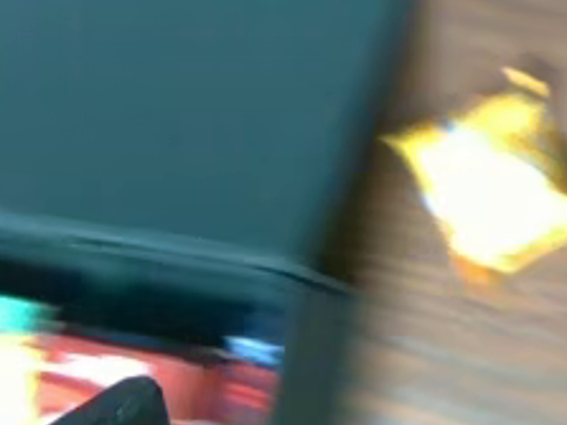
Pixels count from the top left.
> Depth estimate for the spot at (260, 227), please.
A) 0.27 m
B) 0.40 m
A
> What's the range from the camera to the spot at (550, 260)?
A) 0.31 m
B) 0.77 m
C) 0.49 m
A
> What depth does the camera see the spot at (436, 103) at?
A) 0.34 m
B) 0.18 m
A
